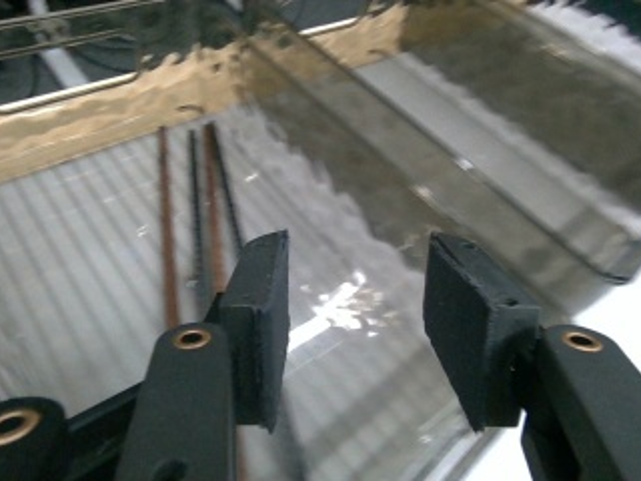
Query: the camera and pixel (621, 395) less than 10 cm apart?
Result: Yes
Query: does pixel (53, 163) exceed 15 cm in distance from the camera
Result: Yes
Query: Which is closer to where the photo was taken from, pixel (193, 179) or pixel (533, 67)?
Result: Pixel (193, 179)
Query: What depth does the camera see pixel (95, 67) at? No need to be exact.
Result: 24 cm
